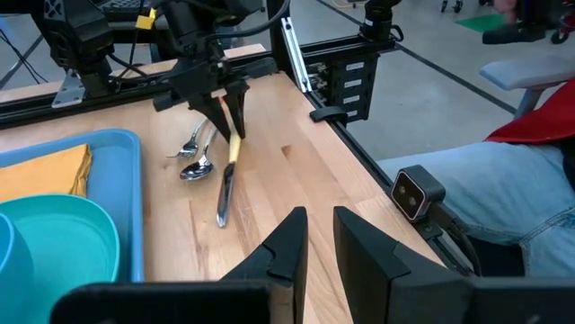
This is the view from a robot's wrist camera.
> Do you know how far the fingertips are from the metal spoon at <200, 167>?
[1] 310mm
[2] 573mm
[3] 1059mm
1
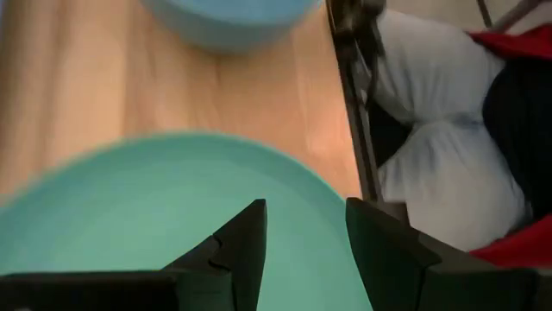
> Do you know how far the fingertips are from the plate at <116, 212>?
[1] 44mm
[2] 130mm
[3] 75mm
2
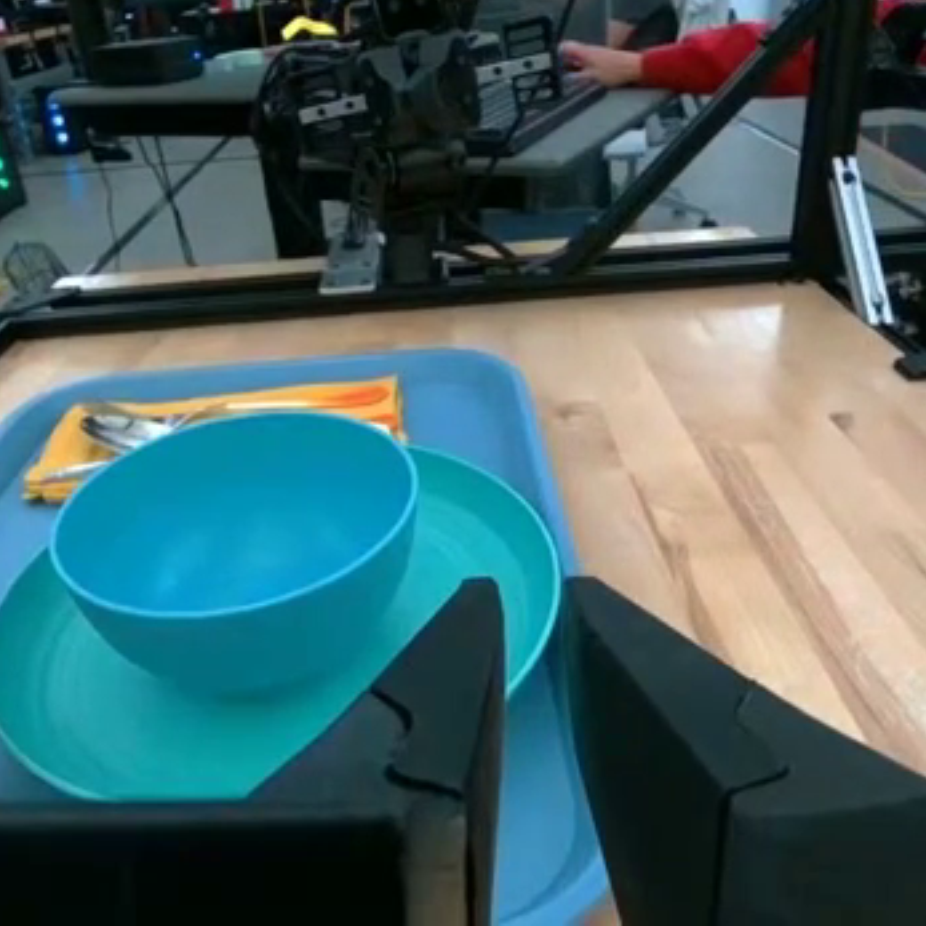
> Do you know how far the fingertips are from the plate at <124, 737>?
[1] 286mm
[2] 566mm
1
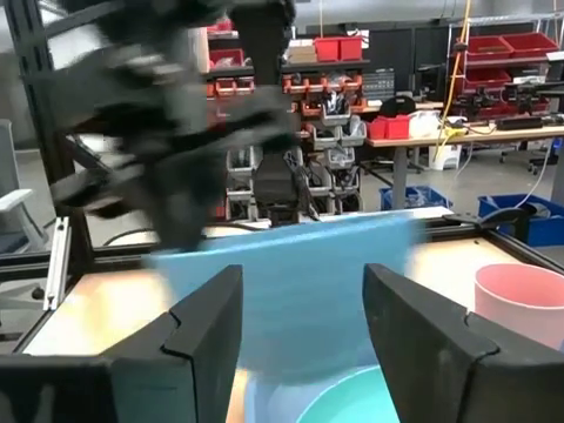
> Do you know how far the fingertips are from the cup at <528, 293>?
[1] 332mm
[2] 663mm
1
